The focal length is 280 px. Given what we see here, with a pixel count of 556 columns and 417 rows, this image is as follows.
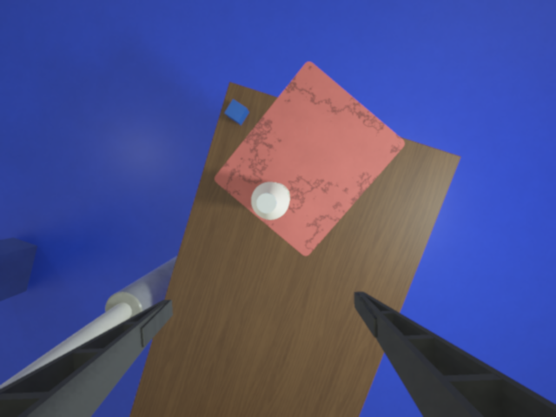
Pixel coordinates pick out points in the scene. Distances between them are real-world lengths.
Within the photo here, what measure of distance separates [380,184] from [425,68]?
925mm

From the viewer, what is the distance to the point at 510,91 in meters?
1.196

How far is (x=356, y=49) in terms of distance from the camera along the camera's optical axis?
1.216 metres

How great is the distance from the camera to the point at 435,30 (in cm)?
119.2

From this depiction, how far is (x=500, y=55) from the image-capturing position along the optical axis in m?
1.185

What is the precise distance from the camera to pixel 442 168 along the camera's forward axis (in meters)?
0.593

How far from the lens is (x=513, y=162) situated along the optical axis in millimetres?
1219

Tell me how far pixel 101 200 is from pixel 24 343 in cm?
87.1

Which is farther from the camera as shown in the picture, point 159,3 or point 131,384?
point 131,384

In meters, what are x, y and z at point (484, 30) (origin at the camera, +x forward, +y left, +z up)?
(1.181, -0.884, 0.761)

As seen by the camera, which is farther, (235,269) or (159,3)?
(159,3)

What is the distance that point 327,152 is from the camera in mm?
603

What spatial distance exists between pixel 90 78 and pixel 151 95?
301mm

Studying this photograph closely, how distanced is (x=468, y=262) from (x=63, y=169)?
77.35 inches

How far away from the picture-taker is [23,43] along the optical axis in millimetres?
1296

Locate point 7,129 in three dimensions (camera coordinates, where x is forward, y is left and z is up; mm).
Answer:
(1336, 1311, 381)

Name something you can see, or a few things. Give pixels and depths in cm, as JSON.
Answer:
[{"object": "block", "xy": [236, 112], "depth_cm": 57.4}, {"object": "bottle", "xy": [269, 201], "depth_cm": 41.2}]

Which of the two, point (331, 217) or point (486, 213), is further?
point (486, 213)
